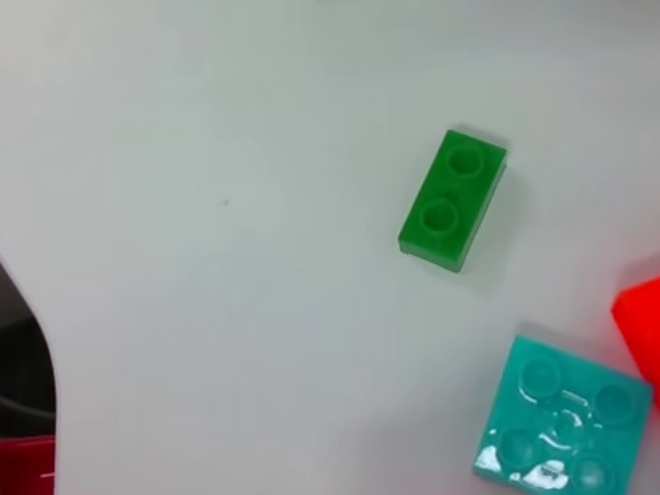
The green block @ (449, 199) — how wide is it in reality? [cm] roughly 1.6 cm
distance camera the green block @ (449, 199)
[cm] roughly 23.3 cm
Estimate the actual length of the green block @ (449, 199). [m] roughly 0.033 m
